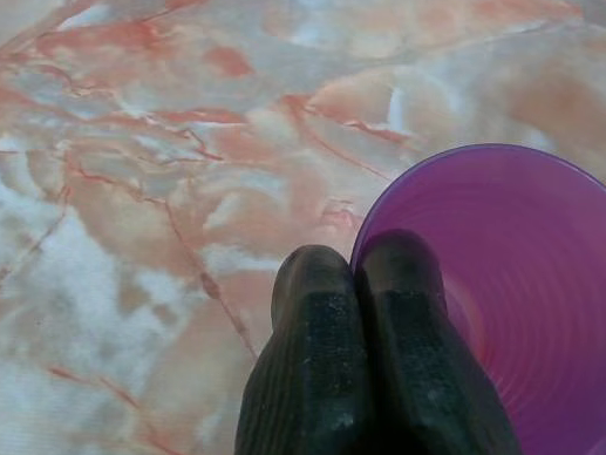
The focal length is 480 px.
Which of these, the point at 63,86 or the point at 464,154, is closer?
the point at 464,154

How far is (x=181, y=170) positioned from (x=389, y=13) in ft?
0.555

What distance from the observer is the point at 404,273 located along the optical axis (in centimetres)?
8.1

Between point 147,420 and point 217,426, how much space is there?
0.024m

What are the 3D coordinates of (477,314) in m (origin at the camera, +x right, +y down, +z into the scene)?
(0.059, 0.030, 0.158)

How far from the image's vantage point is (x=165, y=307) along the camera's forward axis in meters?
0.185

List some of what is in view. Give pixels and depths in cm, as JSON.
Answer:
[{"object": "cup", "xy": [538, 314], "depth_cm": 13.9}]

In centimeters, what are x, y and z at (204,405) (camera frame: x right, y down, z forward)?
(-3.5, 6.3, 16.8)

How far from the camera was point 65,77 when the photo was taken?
0.802 feet

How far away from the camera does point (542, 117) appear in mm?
258

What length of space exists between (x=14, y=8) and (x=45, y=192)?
0.131 meters

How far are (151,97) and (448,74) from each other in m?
0.162

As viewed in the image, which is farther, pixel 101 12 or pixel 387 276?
pixel 101 12

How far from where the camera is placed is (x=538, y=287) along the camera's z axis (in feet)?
0.453

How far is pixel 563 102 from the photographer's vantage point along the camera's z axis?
266 millimetres

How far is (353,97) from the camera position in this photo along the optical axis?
25.3 cm

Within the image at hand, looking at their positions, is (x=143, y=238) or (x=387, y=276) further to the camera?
(x=143, y=238)

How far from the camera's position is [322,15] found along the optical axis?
0.942 ft
